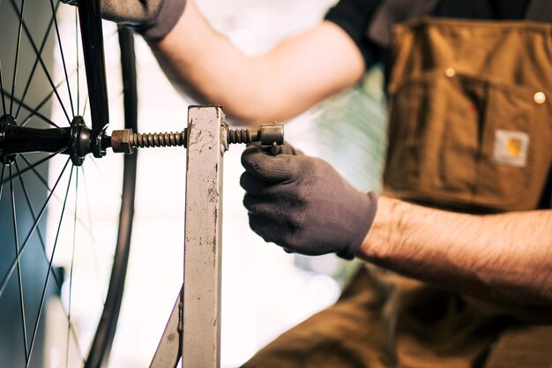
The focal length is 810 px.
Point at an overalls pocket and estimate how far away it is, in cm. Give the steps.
Location: (460, 140)
Edges: (391, 124), (531, 156)
Span in pixels = sqrt((531 - 391)^2 + (156 - 124)^2) = 144 px
Actual span: about 17.3 cm
Depth = focal length * actual span / span in pixels = 810 * 17.3 / 144 = 97.3 cm
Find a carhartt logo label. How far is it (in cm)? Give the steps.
Location: (510, 147)
Edges: (497, 130), (525, 165)
Span in pixels = sqrt((525 - 497)^2 + (165 - 130)^2) = 45 px
Actual span: about 5.2 cm
Depth = focal length * actual span / span in pixels = 810 * 5.2 / 45 = 93.6 cm
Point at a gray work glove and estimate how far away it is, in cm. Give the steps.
Location: (303, 203)
Edges: (242, 162), (365, 235)
Span in pixels = sqrt((365 - 242)^2 + (235 - 162)^2) = 143 px
Actual span: about 12.9 cm
Depth = focal length * actual span / span in pixels = 810 * 12.9 / 143 = 73.1 cm
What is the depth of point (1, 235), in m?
0.88
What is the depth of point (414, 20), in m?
1.05
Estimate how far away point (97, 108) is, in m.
0.71
